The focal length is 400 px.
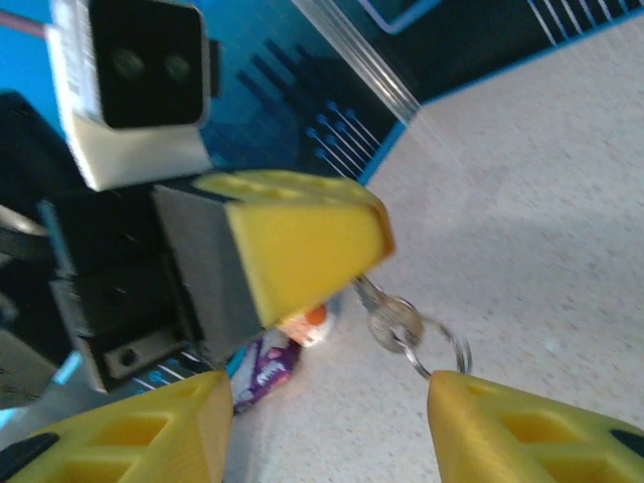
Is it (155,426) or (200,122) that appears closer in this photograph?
(155,426)

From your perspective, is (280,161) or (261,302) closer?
(261,302)

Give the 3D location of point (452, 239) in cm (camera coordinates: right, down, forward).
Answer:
(14.5, -0.6, 44.2)

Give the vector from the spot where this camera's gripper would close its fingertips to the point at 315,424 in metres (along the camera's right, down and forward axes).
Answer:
(-0.010, 0.154, 0.322)

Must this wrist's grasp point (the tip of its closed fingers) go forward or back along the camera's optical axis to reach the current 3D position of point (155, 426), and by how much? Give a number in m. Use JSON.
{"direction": "back", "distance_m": 0.021}

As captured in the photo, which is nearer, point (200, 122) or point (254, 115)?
point (200, 122)

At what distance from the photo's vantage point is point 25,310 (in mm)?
196

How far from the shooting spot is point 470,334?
0.339 m

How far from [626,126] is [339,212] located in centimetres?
38.8

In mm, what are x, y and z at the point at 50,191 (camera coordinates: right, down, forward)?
(-122, -24, 174)

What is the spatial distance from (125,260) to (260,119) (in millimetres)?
648

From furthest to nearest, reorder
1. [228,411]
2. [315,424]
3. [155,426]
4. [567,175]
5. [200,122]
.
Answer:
[315,424] → [567,175] → [200,122] → [228,411] → [155,426]

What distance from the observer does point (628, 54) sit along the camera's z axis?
0.419 metres

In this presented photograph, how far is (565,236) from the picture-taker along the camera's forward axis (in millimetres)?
330

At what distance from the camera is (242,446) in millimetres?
491

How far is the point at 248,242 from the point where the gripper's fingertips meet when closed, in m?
0.042

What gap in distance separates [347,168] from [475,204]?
39.7 centimetres

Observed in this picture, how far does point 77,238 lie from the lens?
0.118 meters

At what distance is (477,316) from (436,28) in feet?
1.787

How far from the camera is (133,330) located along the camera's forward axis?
0.446 feet

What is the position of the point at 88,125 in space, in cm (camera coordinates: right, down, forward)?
(-8.3, -4.2, 13.7)

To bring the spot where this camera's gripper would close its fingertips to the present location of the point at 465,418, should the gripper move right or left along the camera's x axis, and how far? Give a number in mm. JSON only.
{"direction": "right", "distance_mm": 24}

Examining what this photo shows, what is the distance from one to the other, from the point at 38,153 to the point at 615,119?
18.08 inches

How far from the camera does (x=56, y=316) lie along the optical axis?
0.686 feet

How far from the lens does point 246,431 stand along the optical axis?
0.506 m

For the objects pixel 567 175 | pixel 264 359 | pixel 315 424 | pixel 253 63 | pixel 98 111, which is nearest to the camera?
pixel 98 111

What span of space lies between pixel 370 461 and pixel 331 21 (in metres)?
0.751
